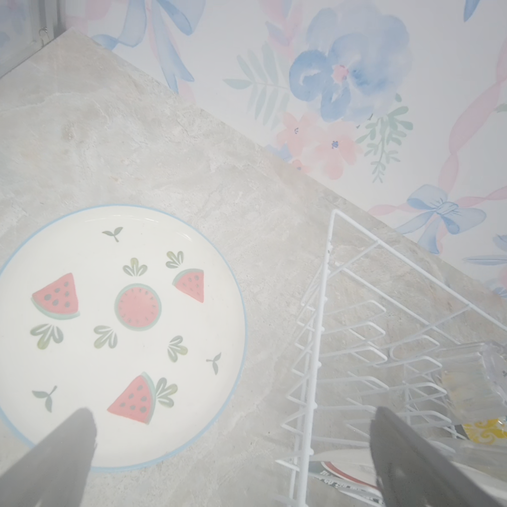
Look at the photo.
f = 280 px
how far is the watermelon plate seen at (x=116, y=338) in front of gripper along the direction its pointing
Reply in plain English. Moving straight along its axis, the tool tip reaches the level of the watermelon plate seen at (x=116, y=338) after 0.124 m.
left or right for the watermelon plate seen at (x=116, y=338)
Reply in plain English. The watermelon plate seen at (x=116, y=338) lies to the gripper's left.
